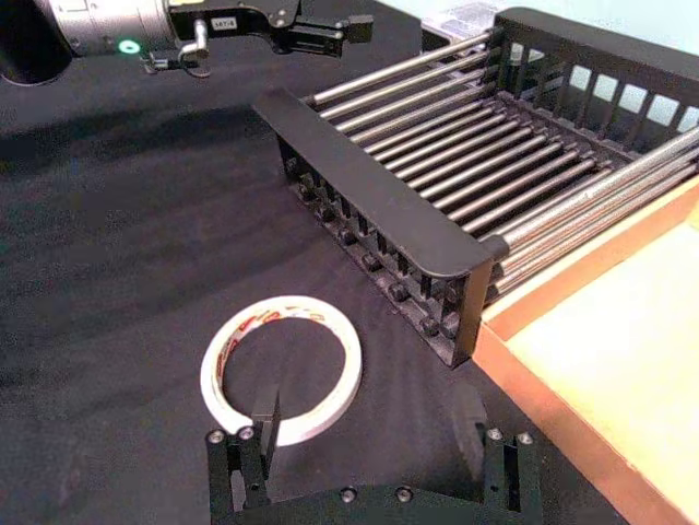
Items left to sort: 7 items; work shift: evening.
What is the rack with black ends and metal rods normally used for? It is normally used for holding and draining dishes or produce.
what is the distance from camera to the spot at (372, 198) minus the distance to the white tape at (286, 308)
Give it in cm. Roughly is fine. -6 cm
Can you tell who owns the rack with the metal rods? No, I can't tell.
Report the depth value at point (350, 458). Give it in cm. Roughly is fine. 21 cm
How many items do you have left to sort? 7 items
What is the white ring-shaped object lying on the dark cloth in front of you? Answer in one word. Tape
